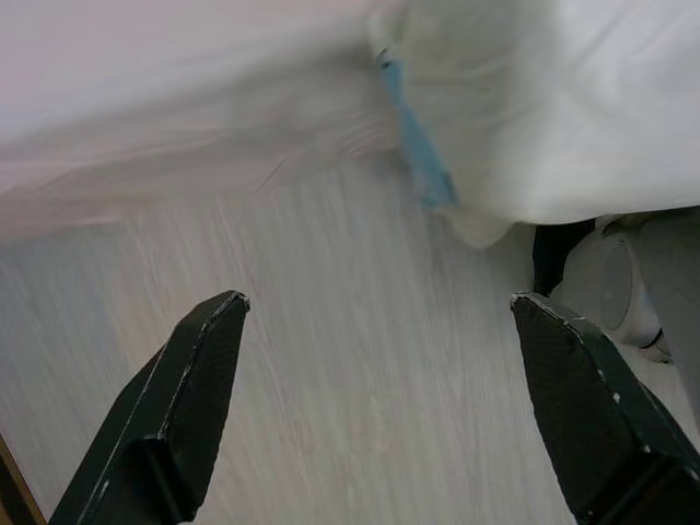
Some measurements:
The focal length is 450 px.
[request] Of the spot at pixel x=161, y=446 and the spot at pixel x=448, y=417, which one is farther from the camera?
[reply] The spot at pixel x=448, y=417
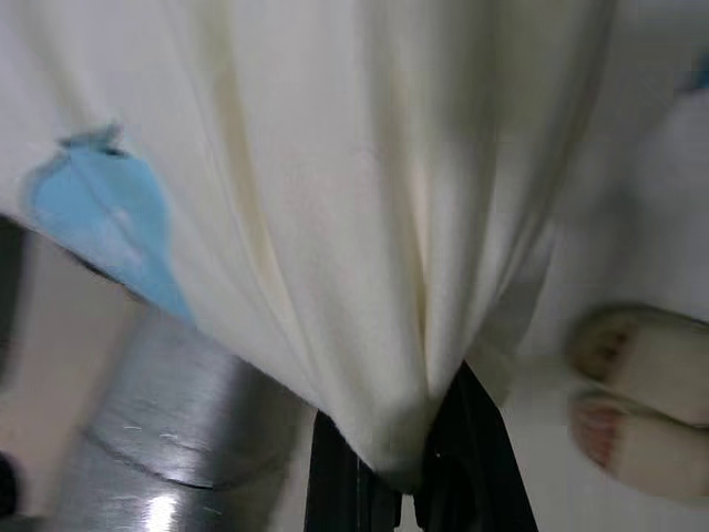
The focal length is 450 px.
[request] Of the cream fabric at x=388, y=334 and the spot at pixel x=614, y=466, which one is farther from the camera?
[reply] The spot at pixel x=614, y=466
